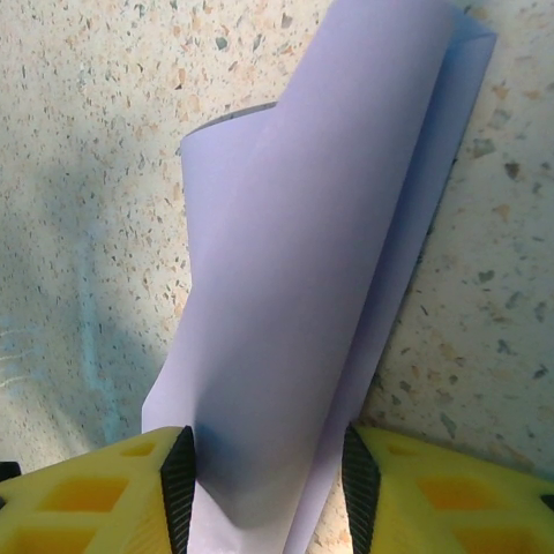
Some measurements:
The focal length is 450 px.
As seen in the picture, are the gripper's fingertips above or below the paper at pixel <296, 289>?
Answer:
below
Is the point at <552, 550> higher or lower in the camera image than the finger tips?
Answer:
lower
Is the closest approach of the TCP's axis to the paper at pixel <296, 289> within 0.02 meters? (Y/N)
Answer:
N
